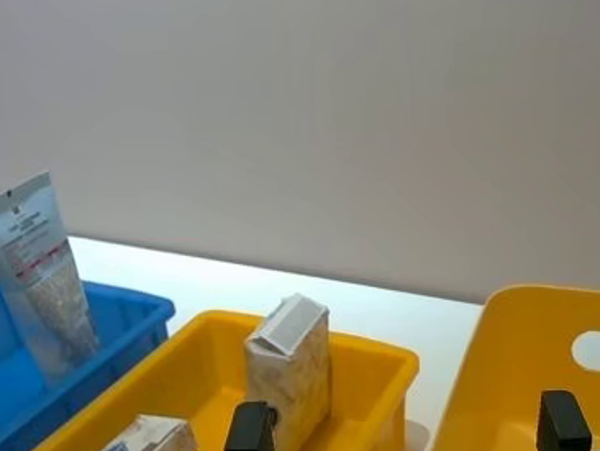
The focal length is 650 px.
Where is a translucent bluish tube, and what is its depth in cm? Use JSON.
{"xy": [38, 271], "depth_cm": 45.2}
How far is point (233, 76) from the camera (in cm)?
61.0
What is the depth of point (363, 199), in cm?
63.6
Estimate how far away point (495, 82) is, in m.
0.54
